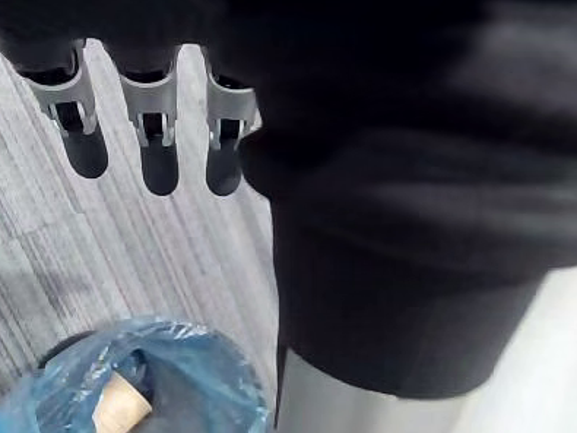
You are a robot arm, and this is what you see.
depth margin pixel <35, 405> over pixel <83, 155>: 6.6 inches
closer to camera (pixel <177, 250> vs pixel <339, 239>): Pixel <339, 239>
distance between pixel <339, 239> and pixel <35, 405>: 14.5 inches
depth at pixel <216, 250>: 26.9 inches
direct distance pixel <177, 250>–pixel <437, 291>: 23.9 inches
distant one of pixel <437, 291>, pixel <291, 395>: Pixel <291, 395>
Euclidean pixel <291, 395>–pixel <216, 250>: 24.0 inches
